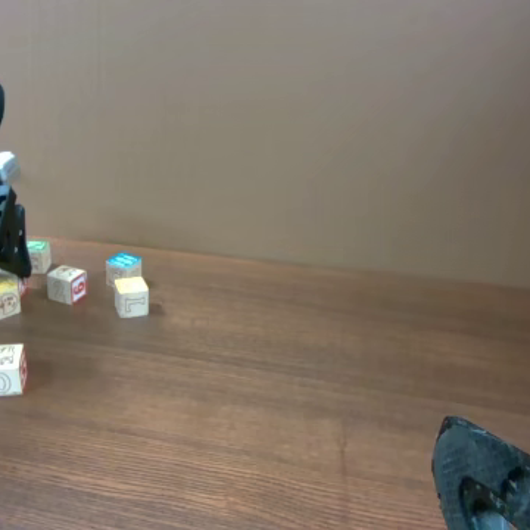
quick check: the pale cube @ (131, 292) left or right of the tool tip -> Left
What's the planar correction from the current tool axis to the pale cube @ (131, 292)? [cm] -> 7.5 centimeters left / 15.4 centimeters down
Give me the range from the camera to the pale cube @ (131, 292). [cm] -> 48.0 centimeters
